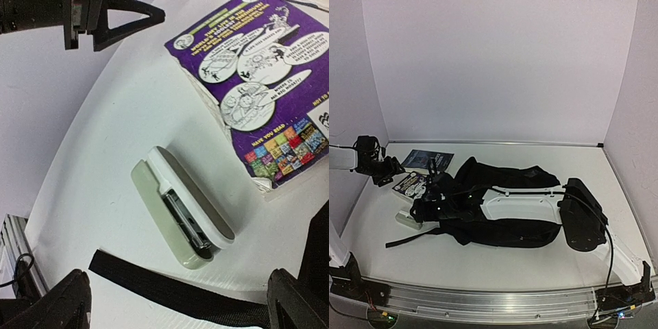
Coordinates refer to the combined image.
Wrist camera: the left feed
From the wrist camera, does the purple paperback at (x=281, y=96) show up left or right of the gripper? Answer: Right
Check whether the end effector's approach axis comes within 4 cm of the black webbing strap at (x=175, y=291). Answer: No
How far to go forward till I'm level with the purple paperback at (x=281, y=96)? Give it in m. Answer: 0.102 m
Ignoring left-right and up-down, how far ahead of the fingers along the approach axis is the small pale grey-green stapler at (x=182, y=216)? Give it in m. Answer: 0.074 m
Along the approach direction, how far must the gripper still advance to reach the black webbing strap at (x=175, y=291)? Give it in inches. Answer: 2.1 in
